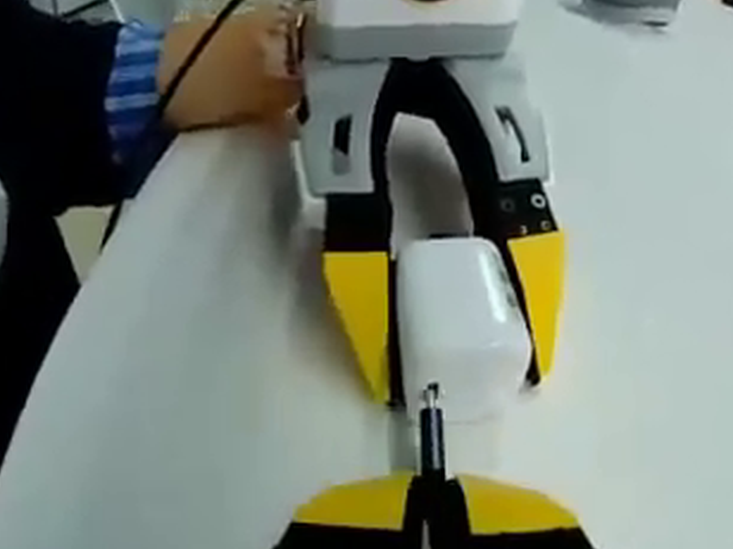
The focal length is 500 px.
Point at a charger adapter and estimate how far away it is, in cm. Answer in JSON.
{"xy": [453, 319], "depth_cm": 14.1}
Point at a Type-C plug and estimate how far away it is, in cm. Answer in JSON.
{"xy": [431, 424], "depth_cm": 12.9}
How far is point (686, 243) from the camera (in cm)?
23.7
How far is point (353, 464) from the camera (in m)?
0.140
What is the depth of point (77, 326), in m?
0.169
